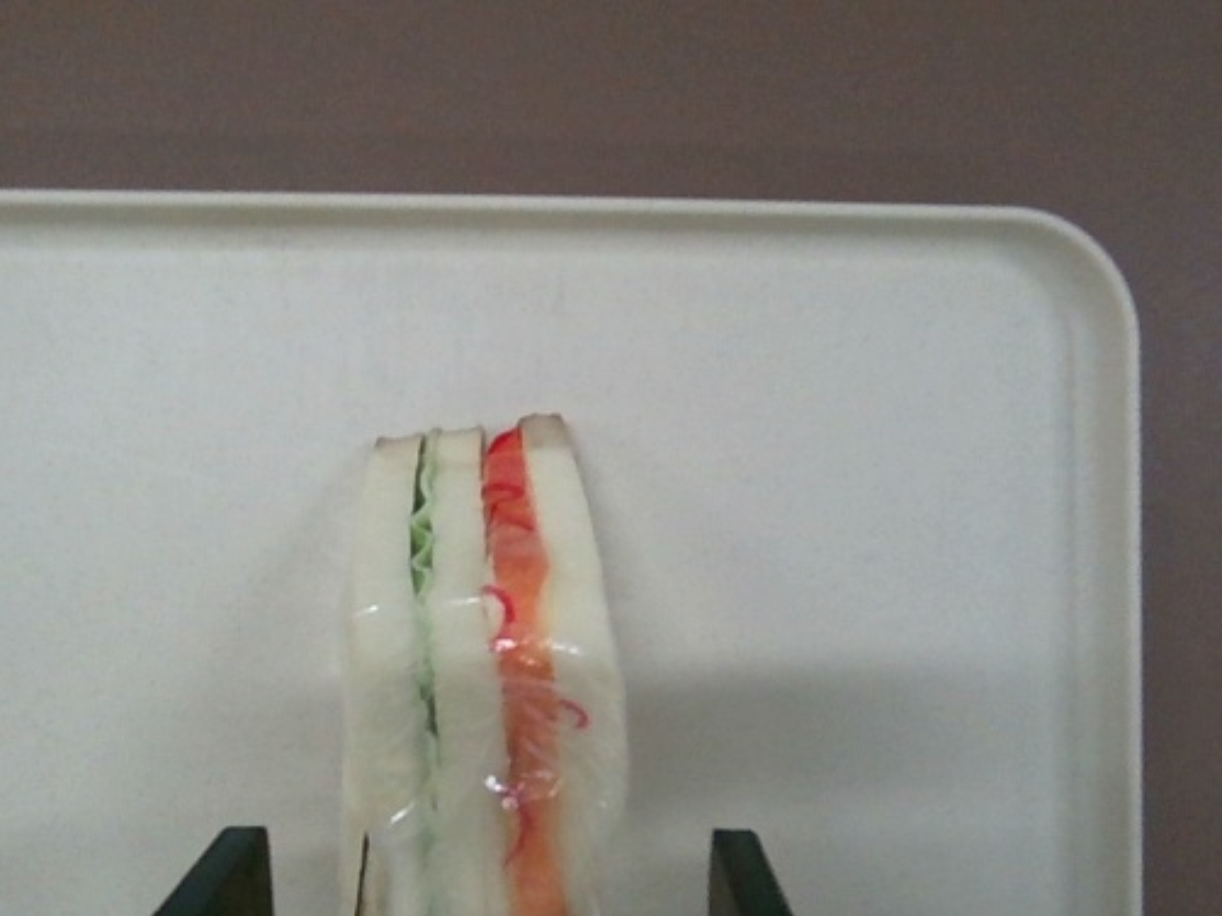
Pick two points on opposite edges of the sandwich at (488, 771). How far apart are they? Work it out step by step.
True span: about 4.7 cm
Opposite edges: (343, 768), (624, 774)
Span in pixels = sqrt((624 - 343)^2 + (774 - 768)^2) = 281 px
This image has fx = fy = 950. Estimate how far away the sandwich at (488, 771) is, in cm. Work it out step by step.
Distance = focal length * true span / span in pixels = 950 * 4.7 / 281 = 15.9 cm
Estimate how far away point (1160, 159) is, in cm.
24.6
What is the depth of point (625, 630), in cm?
23.3
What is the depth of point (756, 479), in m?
0.236
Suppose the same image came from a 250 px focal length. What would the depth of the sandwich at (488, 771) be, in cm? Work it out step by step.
Distance = focal length * true span / span in pixels = 250 * 4.7 / 281 = 4.2 cm
